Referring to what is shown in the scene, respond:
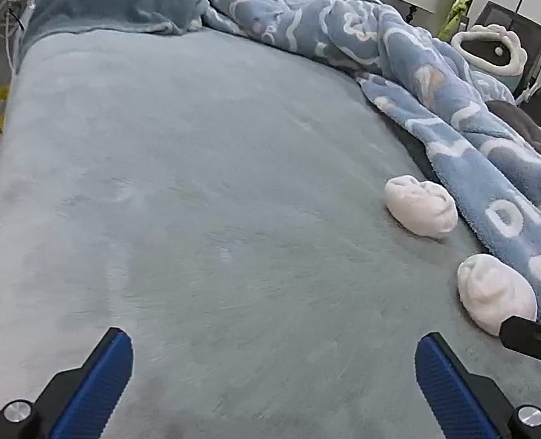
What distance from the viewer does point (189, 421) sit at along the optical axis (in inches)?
5.78

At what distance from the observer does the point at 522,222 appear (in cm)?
31.7

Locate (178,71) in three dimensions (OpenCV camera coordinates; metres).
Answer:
(-0.131, -0.211, 0.507)

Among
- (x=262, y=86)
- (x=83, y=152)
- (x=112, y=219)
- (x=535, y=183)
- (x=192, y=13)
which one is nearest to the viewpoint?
(x=112, y=219)

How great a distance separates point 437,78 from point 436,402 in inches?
21.73

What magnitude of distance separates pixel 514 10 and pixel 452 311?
2.231m

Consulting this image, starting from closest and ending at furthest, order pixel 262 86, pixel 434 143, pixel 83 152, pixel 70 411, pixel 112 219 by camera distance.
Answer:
pixel 70 411
pixel 112 219
pixel 83 152
pixel 434 143
pixel 262 86

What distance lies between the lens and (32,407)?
6.7cm

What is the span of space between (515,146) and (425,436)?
0.390 meters

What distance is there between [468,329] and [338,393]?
0.405ft

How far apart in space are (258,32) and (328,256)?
0.738 m

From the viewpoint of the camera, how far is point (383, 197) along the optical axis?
1.182ft

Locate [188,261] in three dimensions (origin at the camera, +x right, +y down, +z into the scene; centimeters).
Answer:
(-4.9, 2.5, 22.6)

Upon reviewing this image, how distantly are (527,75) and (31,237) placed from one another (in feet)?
6.974

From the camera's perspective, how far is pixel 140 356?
168 millimetres

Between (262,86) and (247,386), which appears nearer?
(247,386)

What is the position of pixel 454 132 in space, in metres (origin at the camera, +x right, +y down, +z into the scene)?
(0.236, -0.114, 0.445)

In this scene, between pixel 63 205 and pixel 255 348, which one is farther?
pixel 63 205

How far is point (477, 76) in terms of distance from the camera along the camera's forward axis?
1.134 m

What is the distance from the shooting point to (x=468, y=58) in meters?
1.497

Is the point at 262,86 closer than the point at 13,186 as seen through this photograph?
No

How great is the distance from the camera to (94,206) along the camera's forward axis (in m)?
0.245

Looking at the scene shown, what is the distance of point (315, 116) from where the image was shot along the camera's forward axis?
1.619 ft
